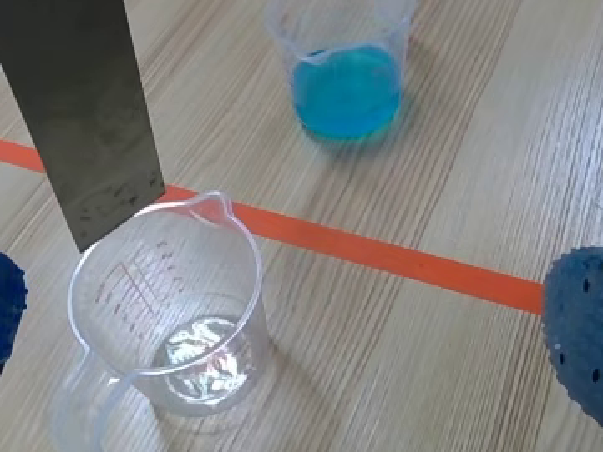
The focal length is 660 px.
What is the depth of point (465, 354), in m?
0.34
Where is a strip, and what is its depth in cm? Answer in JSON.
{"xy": [418, 266], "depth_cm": 38.3}
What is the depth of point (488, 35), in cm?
48.8
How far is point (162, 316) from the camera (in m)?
0.38
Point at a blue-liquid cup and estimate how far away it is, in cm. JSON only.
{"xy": [339, 15], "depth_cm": 46.4}
